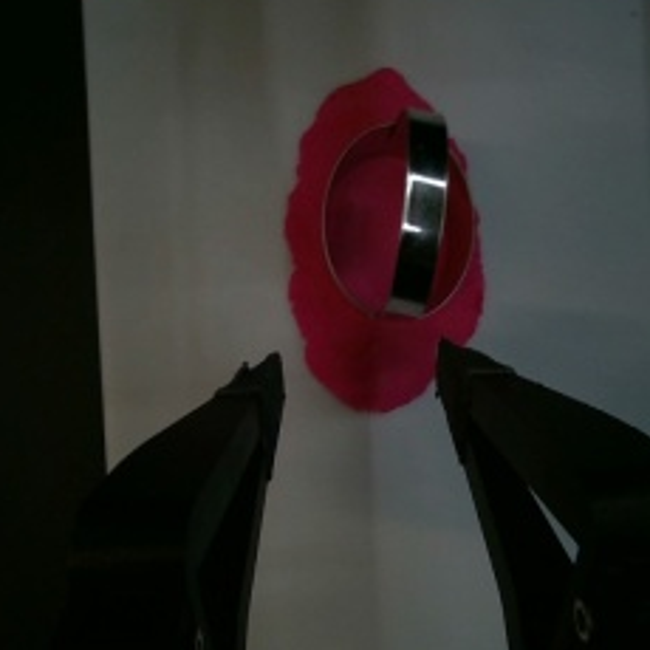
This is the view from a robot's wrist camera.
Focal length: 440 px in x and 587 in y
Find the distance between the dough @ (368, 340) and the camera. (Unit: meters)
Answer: 0.204 m
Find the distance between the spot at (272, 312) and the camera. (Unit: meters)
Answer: 0.202 m
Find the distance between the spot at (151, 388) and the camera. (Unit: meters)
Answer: 0.200 m
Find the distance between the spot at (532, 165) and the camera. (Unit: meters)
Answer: 0.207 m
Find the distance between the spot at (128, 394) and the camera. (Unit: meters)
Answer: 0.199 m
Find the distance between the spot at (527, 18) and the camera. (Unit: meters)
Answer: 0.206 m
